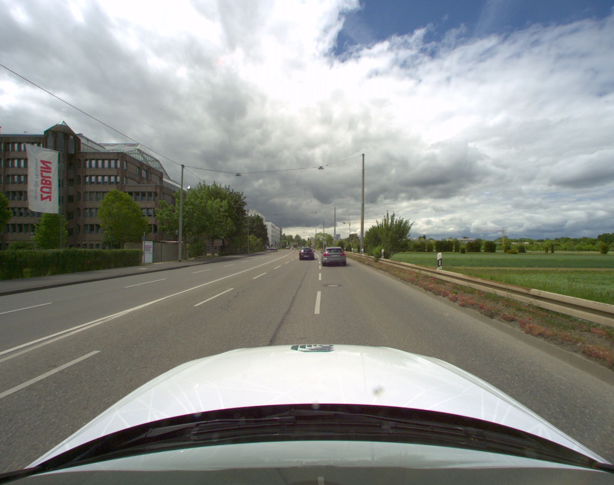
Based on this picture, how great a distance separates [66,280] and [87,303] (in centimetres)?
695

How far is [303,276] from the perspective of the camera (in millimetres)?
13248

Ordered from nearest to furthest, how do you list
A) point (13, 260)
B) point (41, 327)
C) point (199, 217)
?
1. point (41, 327)
2. point (13, 260)
3. point (199, 217)

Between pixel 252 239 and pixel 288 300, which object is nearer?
pixel 288 300

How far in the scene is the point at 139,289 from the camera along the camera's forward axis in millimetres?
10257

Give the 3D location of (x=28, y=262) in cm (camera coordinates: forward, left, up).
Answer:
(1368, 1449, -104)

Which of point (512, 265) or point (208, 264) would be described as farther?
point (512, 265)

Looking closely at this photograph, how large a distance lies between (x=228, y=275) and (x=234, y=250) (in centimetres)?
3894

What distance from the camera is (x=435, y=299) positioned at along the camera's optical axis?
7081 millimetres

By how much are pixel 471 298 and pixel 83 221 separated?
6220 centimetres

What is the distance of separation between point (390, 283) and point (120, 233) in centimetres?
2931

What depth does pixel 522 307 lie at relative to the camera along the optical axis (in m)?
4.71

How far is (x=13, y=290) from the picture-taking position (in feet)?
32.2

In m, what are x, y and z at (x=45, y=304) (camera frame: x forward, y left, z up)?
(7.56, 7.54, -1.78)

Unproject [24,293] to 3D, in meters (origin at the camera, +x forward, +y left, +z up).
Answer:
(9.85, 10.62, -1.89)

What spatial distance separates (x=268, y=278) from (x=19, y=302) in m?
8.34

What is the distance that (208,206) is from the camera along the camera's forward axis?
1506 inches

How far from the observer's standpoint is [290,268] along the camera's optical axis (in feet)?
59.7

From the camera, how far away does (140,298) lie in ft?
26.2

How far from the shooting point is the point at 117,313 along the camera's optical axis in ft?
20.1

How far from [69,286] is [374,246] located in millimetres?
18308

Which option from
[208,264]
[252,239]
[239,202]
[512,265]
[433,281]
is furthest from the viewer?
[252,239]

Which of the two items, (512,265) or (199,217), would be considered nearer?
(199,217)
